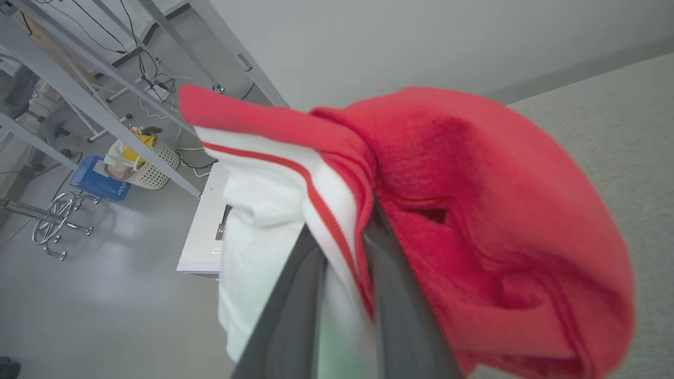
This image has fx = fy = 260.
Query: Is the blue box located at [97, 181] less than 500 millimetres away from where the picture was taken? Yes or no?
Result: no
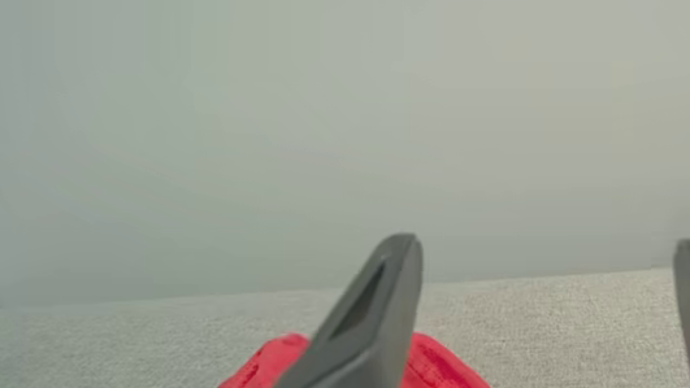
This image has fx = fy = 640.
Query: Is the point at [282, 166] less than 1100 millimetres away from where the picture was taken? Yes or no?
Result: yes
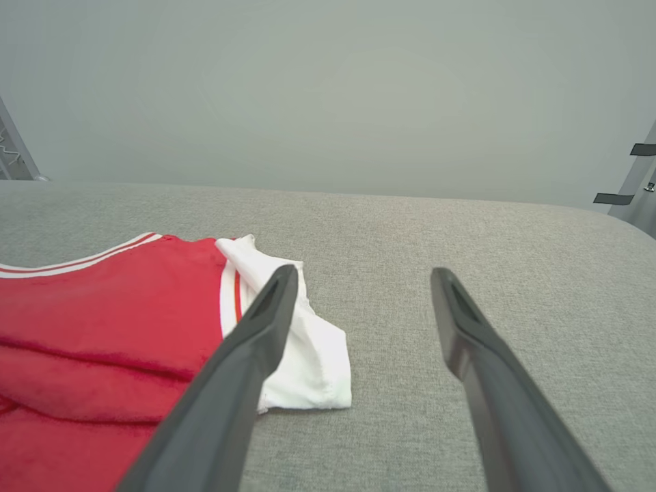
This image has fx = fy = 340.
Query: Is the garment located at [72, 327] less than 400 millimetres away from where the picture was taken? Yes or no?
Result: yes
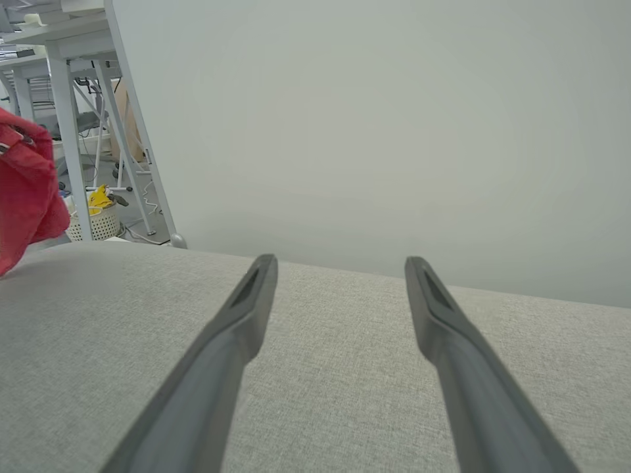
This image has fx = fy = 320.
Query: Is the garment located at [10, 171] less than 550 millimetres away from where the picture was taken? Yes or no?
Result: yes
